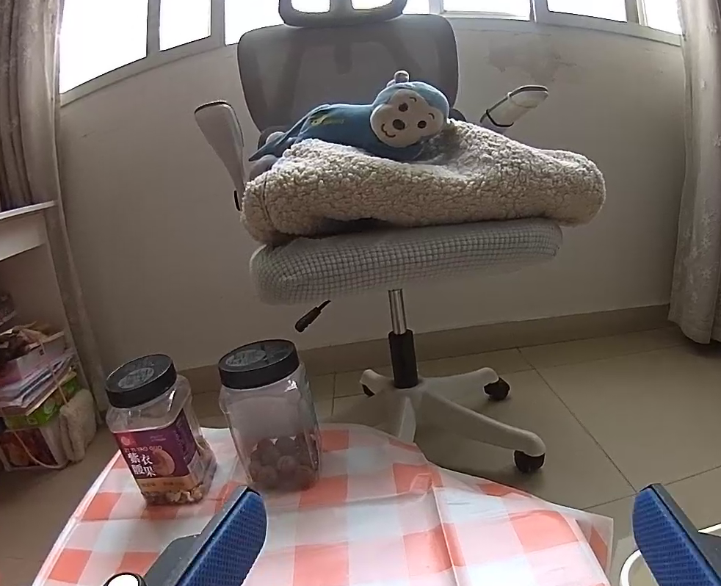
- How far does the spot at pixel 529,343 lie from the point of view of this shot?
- 55.5 inches.
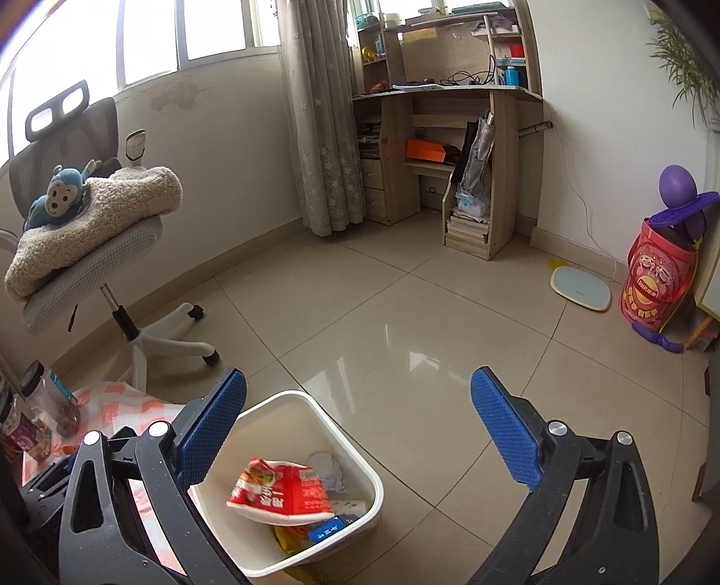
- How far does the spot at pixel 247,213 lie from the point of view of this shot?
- 51.6 inches.
